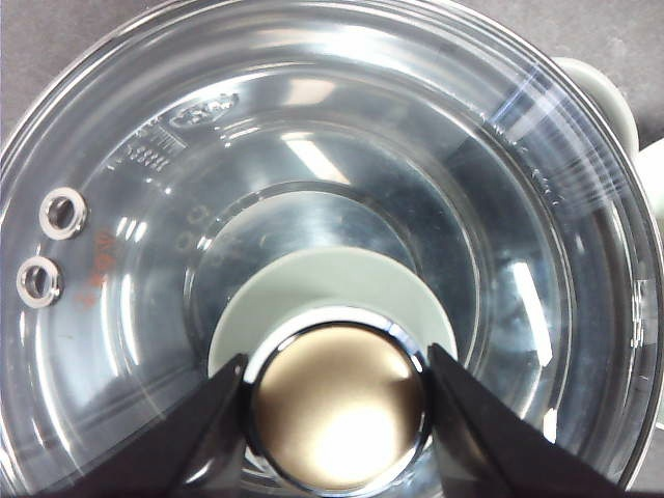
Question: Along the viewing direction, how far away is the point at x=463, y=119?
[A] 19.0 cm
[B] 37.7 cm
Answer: A

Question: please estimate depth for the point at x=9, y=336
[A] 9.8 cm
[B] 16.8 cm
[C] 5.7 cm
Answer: B

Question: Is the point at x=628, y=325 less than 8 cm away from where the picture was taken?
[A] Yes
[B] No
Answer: B

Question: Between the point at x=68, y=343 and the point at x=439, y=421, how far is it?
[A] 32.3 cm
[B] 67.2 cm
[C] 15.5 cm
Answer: C

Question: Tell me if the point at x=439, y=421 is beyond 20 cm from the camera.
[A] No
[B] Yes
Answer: A

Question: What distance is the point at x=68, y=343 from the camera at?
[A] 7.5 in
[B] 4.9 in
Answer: A

